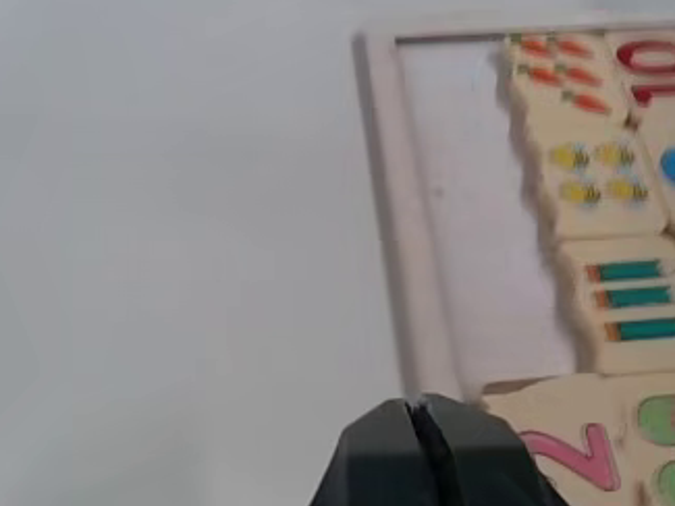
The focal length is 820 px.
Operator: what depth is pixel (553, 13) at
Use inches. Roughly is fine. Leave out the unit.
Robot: 10
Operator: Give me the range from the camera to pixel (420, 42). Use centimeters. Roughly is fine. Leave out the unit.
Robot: 23
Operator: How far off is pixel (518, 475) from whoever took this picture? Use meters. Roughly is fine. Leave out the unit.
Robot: 0.08
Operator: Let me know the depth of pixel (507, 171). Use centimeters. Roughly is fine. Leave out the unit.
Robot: 20
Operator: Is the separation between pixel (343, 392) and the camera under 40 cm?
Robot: yes
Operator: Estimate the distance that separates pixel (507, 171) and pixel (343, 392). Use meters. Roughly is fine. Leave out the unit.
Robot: 0.07
